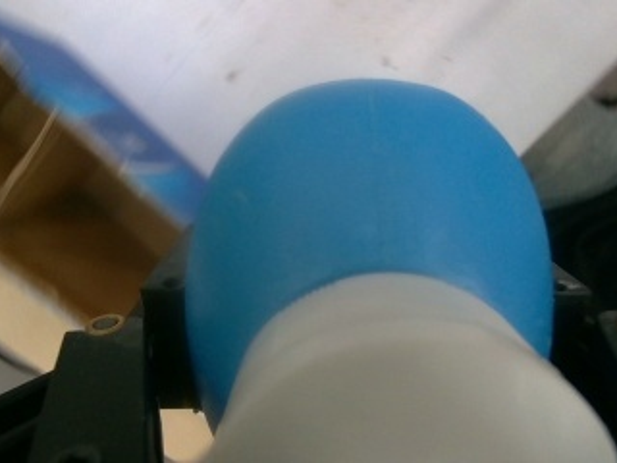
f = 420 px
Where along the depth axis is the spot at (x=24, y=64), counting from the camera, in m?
0.237 meters
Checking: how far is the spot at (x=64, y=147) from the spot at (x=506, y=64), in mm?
387 millimeters
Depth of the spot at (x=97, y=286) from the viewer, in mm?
307 millimeters
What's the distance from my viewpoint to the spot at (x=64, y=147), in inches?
11.0 inches
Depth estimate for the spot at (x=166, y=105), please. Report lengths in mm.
388 millimeters
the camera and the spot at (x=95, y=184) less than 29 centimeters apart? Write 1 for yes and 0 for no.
0
